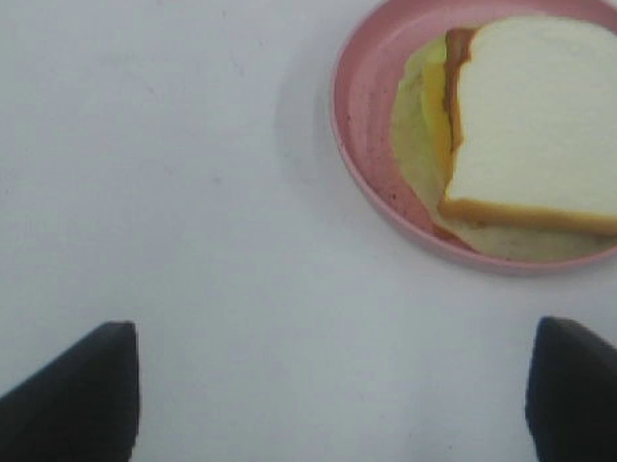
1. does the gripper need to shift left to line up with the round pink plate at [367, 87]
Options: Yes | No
No
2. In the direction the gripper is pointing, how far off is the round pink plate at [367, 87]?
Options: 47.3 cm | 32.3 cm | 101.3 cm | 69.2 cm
32.3 cm
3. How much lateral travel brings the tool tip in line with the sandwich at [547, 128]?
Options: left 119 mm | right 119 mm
right 119 mm
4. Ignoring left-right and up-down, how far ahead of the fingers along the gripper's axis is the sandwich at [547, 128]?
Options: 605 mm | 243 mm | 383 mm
243 mm
